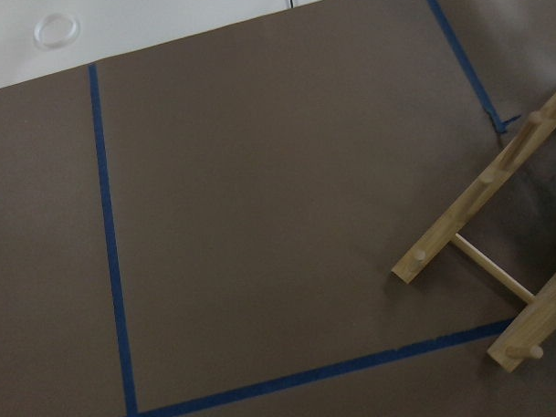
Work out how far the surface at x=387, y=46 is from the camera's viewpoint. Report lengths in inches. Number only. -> 18
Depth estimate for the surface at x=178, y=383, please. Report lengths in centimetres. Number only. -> 37
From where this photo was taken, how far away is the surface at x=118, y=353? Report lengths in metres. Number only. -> 0.39
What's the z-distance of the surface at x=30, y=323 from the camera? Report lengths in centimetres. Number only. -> 41
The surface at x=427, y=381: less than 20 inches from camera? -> Yes
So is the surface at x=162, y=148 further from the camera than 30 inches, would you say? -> No
